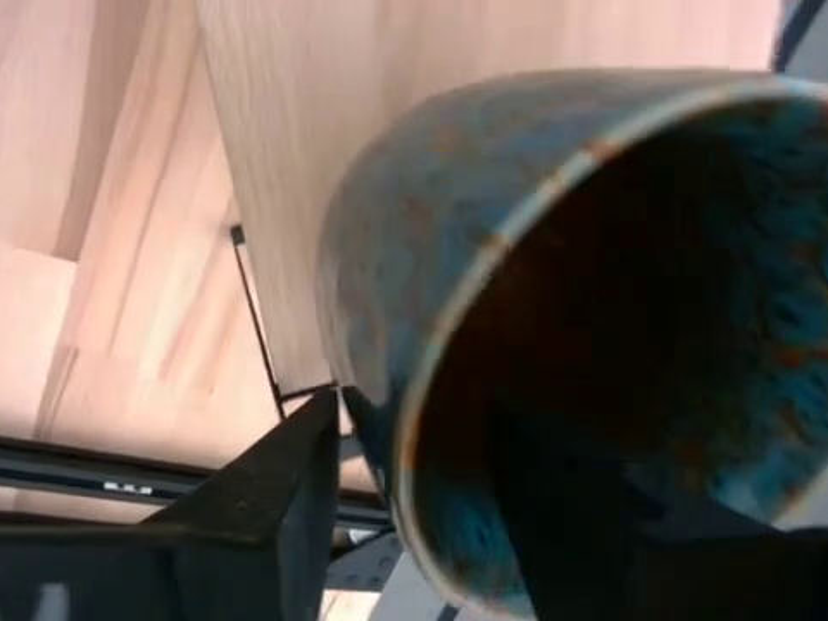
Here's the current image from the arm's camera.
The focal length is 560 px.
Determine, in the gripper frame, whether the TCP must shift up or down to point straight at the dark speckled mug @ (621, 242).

The gripper should go up.

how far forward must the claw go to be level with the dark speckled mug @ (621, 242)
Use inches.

Roughly 1.6 inches.

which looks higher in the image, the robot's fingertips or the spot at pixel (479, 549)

The robot's fingertips are higher in the image.

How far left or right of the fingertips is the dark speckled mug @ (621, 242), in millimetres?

Estimate: 53 millimetres to the right.

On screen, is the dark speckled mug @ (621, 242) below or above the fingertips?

In the frame, the dark speckled mug @ (621, 242) is above the fingertips.

